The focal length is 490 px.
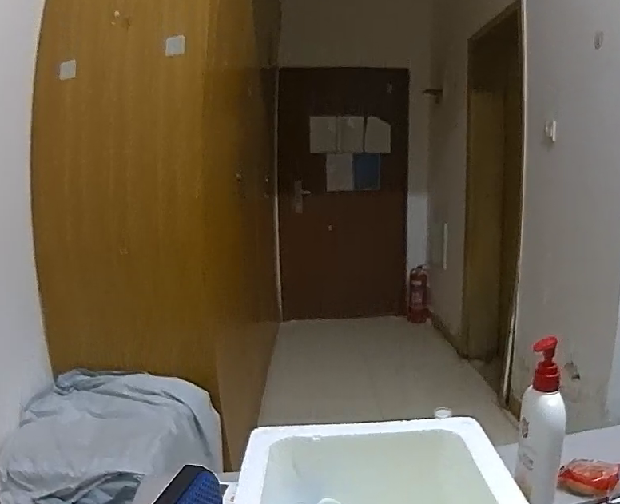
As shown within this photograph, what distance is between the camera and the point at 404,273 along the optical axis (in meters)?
4.01

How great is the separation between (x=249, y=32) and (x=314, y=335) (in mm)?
2245

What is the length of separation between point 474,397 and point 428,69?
8.808 ft

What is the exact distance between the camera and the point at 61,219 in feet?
4.63

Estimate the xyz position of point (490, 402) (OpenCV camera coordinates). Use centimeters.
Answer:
(92.1, 77.4, 233.5)

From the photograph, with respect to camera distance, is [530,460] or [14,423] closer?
[530,460]

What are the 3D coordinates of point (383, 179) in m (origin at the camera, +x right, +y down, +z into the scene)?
(0.580, -0.590, 3.922)

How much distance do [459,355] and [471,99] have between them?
163.4 centimetres

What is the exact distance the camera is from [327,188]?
3.94 metres

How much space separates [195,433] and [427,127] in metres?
3.23

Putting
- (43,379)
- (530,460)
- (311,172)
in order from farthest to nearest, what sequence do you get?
(311,172), (43,379), (530,460)

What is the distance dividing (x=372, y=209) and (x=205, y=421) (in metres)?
2.83

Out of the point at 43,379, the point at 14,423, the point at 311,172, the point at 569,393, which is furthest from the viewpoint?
the point at 311,172

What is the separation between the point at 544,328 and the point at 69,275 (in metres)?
1.82

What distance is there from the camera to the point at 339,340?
3.50m

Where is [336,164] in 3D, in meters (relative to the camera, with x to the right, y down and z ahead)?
(0.198, -0.698, 3.916)

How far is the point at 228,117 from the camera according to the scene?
179.0cm

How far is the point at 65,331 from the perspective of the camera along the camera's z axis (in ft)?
4.79

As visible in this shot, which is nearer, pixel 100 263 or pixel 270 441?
pixel 270 441

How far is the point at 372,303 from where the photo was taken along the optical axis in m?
4.04

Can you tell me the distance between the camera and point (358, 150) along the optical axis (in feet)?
12.79

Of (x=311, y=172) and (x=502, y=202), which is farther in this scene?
(x=311, y=172)

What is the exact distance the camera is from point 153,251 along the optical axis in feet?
4.67
